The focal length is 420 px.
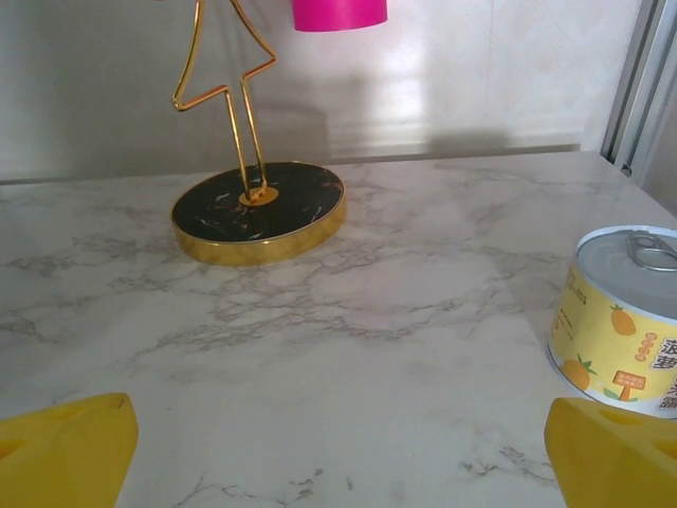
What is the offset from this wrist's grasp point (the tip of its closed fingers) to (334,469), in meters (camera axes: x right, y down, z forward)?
(-0.002, 0.060, 0.094)

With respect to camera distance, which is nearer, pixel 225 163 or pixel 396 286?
pixel 396 286

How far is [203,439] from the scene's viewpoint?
204mm

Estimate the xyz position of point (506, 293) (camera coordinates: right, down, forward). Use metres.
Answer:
(0.110, 0.024, 0.272)

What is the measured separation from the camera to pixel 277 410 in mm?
215

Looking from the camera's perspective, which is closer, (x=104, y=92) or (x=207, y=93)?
(x=207, y=93)

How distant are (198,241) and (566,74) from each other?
40.6 cm

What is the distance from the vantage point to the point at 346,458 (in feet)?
0.626

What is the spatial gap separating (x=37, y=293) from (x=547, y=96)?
0.515 m

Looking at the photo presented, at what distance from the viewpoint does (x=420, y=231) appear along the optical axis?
1.120 feet

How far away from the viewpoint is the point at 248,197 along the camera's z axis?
35.9 centimetres

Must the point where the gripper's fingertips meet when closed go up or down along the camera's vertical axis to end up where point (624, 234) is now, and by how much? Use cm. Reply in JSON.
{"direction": "up", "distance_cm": 4.8}

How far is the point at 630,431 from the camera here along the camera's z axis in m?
0.073

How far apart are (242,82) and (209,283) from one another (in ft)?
0.531

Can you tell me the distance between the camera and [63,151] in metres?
0.499

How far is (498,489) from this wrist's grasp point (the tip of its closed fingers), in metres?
0.122

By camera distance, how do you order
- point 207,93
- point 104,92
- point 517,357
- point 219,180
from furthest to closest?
point 104,92 → point 219,180 → point 207,93 → point 517,357

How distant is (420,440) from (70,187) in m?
0.478

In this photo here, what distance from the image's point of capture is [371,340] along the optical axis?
24.9cm

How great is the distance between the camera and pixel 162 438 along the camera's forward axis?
0.207 metres

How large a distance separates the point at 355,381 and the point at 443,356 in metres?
0.052

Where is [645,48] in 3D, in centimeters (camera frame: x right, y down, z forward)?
(30.0, -20.4, 40.3)

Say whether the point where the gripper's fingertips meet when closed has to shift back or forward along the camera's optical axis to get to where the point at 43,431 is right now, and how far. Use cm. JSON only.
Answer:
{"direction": "back", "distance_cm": 2.1}

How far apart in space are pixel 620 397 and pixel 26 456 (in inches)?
8.82

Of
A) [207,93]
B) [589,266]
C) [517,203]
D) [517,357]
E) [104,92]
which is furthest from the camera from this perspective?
[104,92]

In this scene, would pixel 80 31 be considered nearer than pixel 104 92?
Yes

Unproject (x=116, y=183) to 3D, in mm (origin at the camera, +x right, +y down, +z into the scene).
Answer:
(-254, -85, 475)
